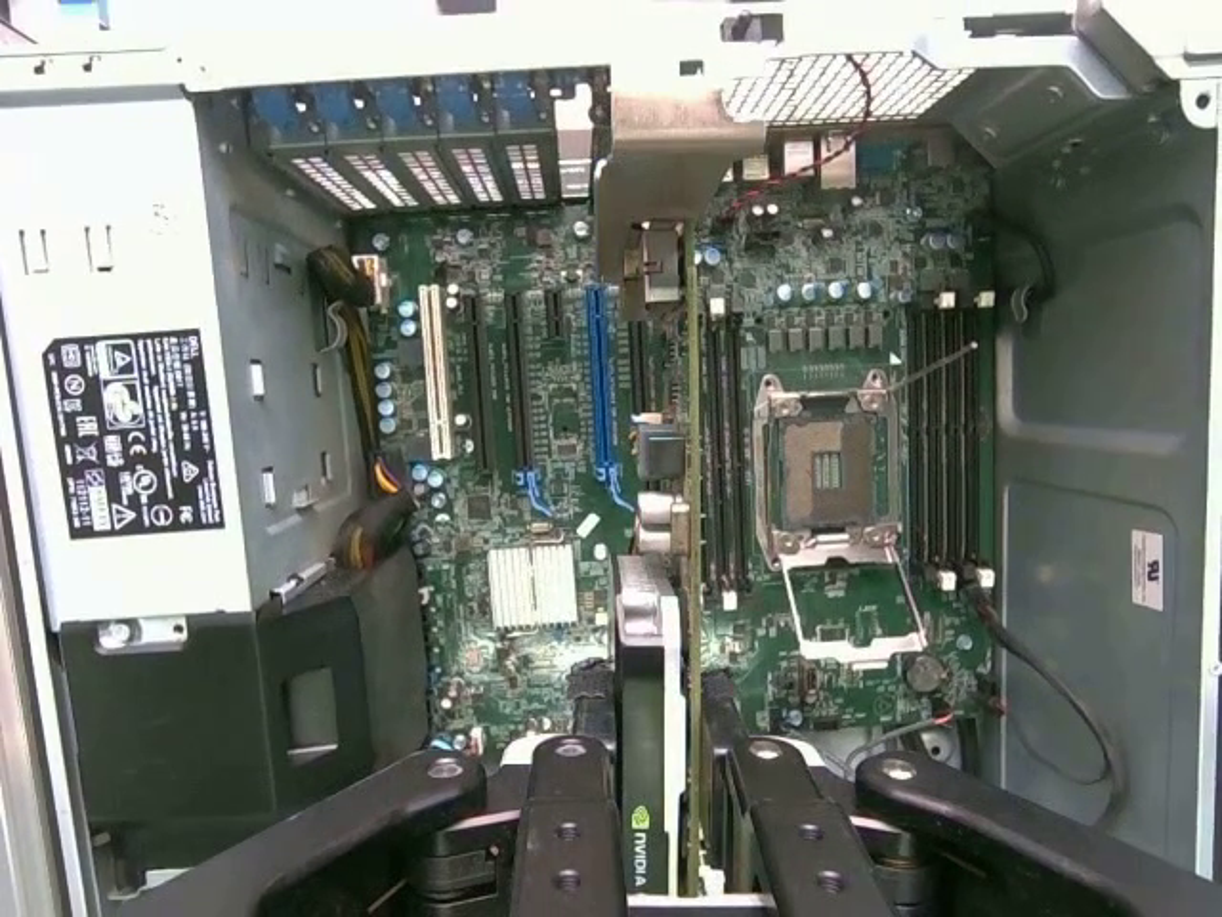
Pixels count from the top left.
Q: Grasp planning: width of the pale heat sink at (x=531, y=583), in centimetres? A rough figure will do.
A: 4 centimetres
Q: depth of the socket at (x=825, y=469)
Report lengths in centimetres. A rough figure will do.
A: 39 centimetres
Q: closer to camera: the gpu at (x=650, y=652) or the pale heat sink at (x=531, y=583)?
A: the gpu
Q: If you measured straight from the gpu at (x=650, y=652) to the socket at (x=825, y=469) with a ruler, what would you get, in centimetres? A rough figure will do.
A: 29 centimetres
